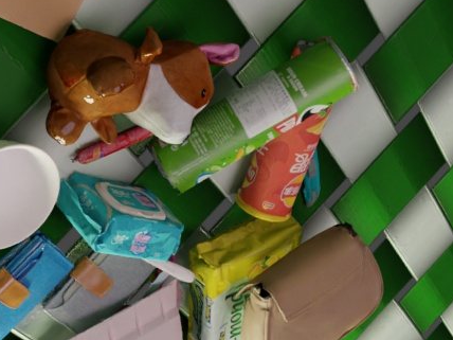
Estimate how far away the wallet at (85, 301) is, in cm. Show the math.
Opposite edges: (142, 260), (72, 331)
Physical size ≈ 11.7 cm
Size in the image = √((142 − 72)² + (331 − 260)²) = 100 px
Focal length ≈ 970 px
Distance = focal length × physical size ÷ size in the image = 970 × 11.7 ÷ 100 = 113.5 cm
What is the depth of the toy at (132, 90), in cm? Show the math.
Opposite edges: (47, 61), (237, 58)
Physical size ≈ 19.2 cm
Size in the image = √((237 − 47)² + (61 − 58)²) = 190 px
Distance = focal length × physical size ÷ size in the image = 970 × 19.2 ÷ 190 = 98.0 cm
